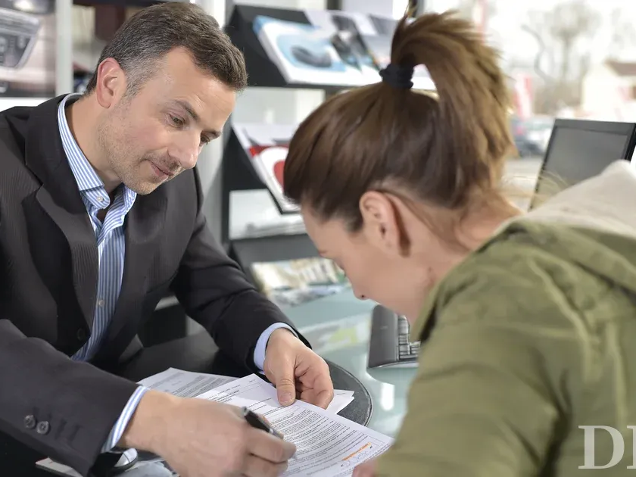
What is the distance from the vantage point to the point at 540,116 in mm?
3027

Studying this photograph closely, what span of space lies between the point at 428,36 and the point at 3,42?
1653 millimetres

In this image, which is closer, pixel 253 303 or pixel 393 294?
pixel 393 294

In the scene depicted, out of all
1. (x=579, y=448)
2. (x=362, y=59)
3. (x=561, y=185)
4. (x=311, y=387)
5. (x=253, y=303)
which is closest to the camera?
(x=579, y=448)

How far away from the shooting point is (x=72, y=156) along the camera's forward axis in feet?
4.75

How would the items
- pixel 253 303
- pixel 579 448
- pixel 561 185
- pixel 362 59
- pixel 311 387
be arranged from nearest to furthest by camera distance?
pixel 579 448
pixel 561 185
pixel 311 387
pixel 253 303
pixel 362 59

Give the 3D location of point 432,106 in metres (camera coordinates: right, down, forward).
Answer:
(0.12, -0.13, 0.80)

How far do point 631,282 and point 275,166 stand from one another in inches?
72.0

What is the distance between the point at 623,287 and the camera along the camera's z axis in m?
0.65

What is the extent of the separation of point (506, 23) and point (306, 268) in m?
1.33

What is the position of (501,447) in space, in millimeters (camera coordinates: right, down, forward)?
(138, 157, 597)

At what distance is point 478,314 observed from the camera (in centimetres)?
64

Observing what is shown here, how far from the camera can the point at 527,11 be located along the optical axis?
3.02 m

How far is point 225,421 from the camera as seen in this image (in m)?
0.95

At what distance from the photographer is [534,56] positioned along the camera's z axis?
9.91 ft

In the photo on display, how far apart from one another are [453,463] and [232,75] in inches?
39.6

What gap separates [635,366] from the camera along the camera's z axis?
628 millimetres

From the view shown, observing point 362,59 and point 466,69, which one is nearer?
point 466,69

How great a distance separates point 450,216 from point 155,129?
0.74m

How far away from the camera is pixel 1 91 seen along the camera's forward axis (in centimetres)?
215

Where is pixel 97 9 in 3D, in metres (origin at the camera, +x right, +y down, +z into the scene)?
(-0.65, -0.68, 2.34)

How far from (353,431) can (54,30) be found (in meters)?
1.65

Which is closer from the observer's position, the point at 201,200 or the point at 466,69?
the point at 466,69
